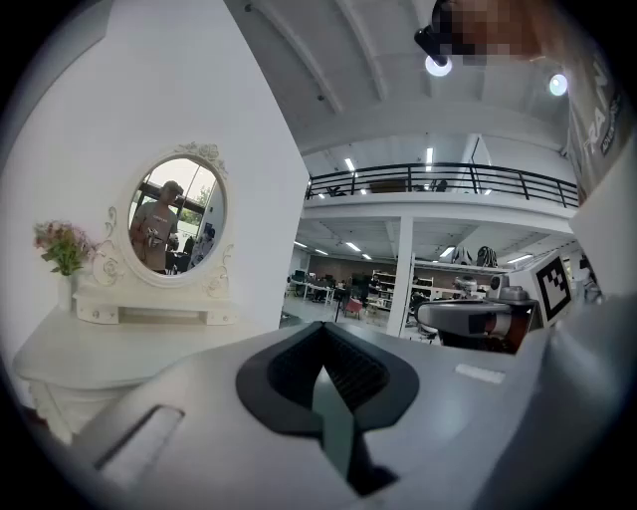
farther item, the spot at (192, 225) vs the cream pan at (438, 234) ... Can't see any cream pan.
